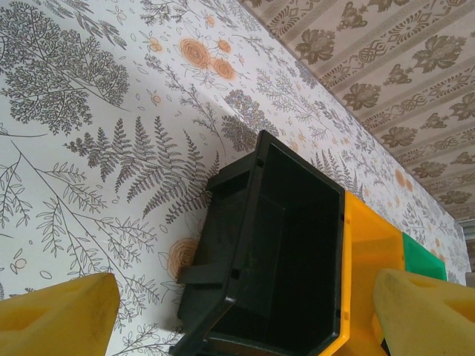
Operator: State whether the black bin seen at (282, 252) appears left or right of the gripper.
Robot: Right
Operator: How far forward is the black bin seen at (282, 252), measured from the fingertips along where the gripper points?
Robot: Roughly 17cm
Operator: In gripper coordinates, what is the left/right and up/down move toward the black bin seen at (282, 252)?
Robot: Right 4cm, down 13cm
